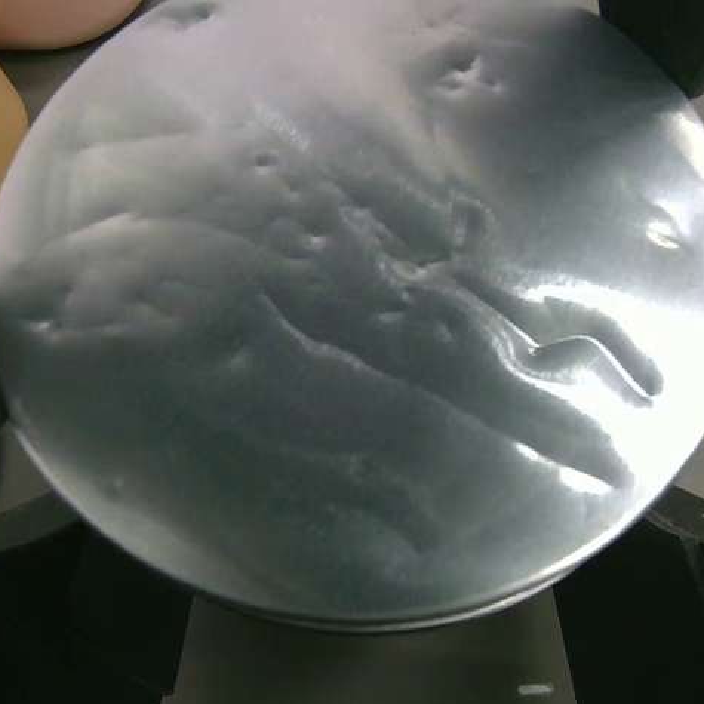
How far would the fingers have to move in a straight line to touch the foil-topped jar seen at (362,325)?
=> around 0.090 m
